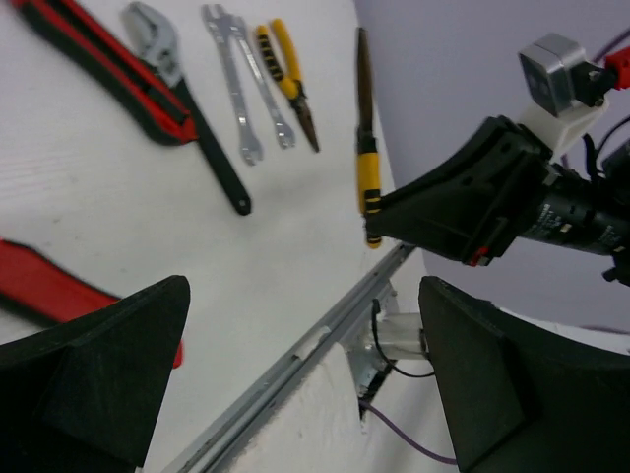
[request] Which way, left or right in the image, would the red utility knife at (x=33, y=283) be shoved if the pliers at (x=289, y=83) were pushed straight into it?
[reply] Left.
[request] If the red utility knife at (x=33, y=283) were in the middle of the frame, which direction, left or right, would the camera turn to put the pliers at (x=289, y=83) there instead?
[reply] Right.
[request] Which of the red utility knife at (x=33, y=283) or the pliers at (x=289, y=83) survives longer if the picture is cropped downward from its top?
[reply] The red utility knife.
